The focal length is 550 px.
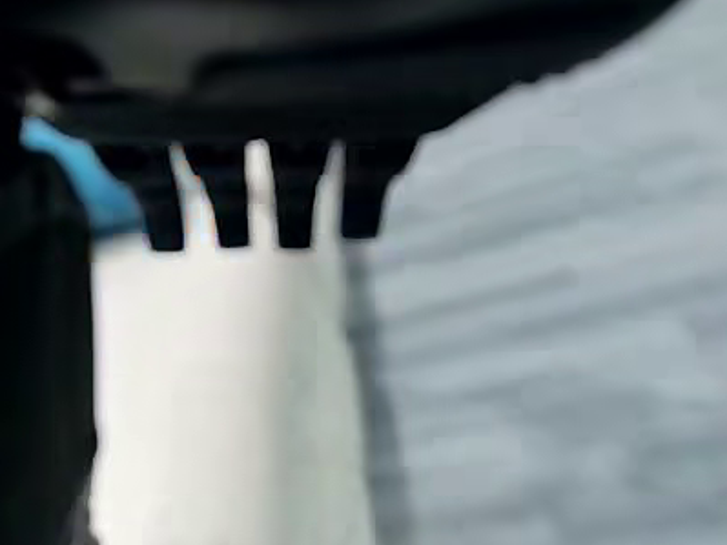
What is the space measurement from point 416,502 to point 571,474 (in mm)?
173

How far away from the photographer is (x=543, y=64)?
6.6 cm

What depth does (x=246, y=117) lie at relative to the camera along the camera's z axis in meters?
0.07

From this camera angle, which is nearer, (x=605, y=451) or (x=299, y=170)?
(x=299, y=170)

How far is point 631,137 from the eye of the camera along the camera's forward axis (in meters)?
0.92

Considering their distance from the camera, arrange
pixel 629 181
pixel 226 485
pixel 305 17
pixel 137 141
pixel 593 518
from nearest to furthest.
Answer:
pixel 305 17, pixel 137 141, pixel 226 485, pixel 593 518, pixel 629 181

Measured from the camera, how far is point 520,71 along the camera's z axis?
0.07 meters

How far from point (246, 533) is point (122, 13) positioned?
1.115 ft

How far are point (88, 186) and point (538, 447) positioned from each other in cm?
55.9

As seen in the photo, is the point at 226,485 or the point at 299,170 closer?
the point at 299,170

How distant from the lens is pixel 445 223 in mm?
952

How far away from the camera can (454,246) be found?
35.94 inches

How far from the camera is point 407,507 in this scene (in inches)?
26.64

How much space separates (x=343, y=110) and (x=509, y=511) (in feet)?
2.12

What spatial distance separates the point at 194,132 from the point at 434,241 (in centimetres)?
87.3

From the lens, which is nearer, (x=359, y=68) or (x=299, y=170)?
(x=359, y=68)

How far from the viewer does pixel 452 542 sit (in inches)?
24.86

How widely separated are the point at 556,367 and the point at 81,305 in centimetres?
70.9

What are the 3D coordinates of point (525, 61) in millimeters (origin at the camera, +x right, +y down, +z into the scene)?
(18, -24, 65)

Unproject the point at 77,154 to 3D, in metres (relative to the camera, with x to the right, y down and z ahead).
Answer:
(-0.233, -0.097, 0.417)

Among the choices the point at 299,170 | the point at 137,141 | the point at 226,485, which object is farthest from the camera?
the point at 226,485

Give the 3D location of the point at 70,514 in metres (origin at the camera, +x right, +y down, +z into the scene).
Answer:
(-0.053, 0.044, 0.095)

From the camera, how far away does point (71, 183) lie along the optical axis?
0.08 m
